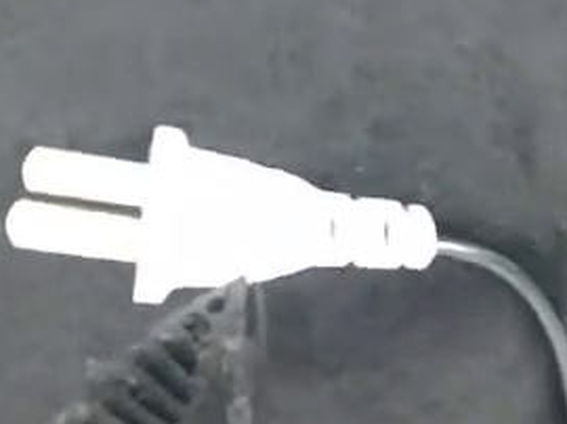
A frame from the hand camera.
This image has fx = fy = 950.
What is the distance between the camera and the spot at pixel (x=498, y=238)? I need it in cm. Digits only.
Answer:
13.7
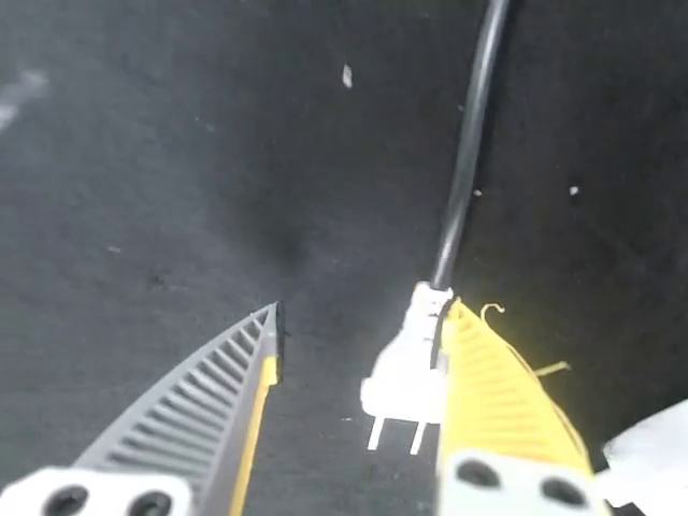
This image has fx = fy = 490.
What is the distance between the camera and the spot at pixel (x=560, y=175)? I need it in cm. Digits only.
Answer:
11.3
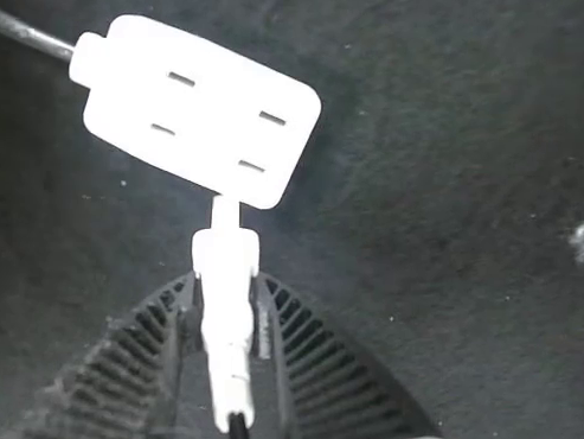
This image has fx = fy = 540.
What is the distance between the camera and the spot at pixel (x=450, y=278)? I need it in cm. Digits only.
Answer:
16.1
